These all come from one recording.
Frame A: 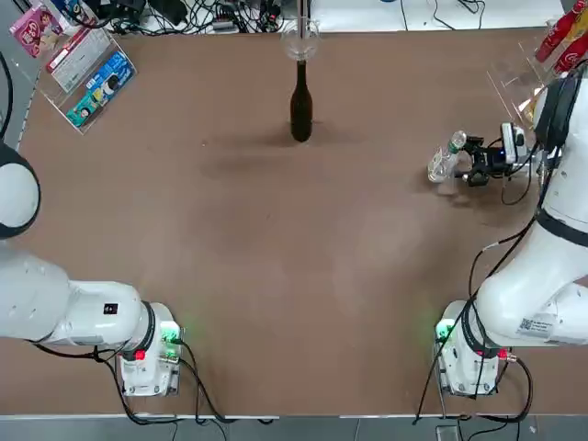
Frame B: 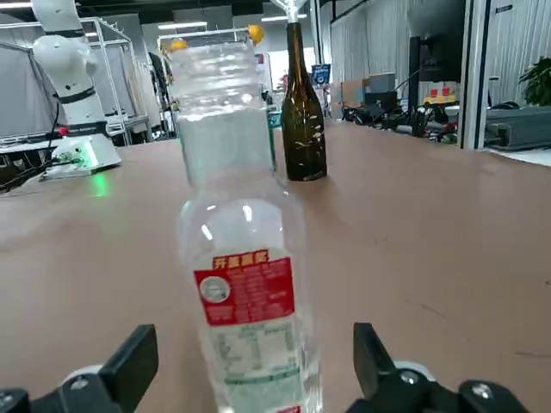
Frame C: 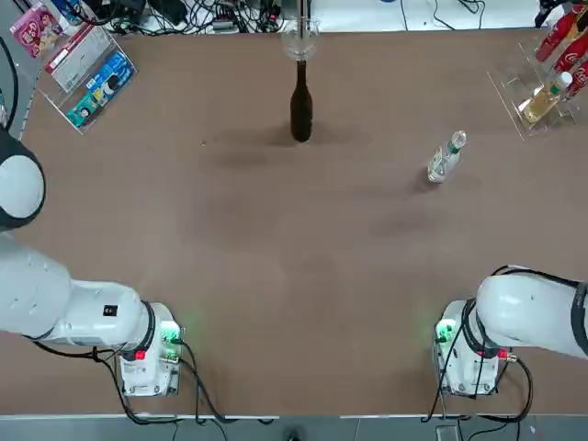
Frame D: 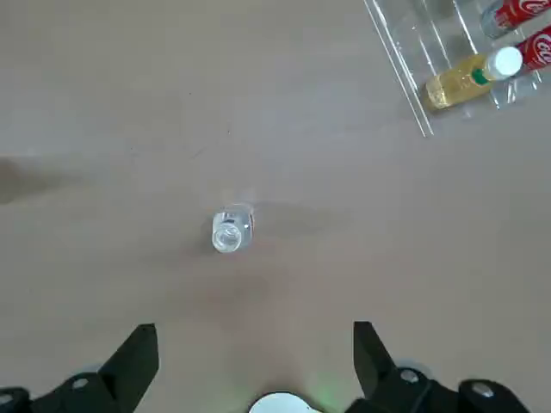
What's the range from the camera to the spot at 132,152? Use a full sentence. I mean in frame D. The camera's distance to the spot at 132,152 comes out to 64.6 centimeters.
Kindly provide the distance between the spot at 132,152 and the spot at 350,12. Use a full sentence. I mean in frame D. Taking depth into account, the spot at 132,152 and the spot at 350,12 are 49.2 centimeters apart.
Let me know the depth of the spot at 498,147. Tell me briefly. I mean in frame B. The depth of the spot at 498,147 is 76.0 centimeters.
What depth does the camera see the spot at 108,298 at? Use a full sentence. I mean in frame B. Relative to the camera, the spot at 108,298 sits at a depth of 34.3 centimeters.
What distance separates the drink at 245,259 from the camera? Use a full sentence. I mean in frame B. The distance from the camera to the drink at 245,259 is 13.5 centimeters.
